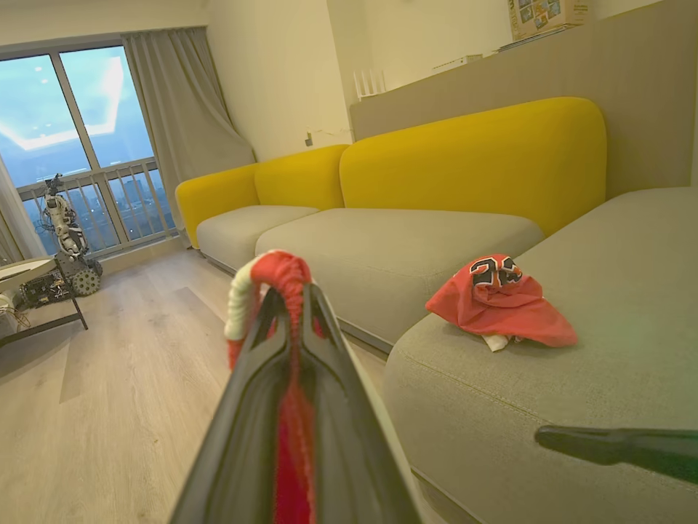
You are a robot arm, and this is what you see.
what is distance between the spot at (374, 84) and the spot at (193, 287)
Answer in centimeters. roughly 179.1 cm
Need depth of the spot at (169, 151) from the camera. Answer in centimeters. Roughly 331.1 cm.
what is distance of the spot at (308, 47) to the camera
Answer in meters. It's 2.298 m away.
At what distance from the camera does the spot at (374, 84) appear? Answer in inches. It's about 90.8 in away.
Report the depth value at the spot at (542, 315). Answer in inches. Approximately 21.1 in.
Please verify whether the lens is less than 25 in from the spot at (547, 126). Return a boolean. False
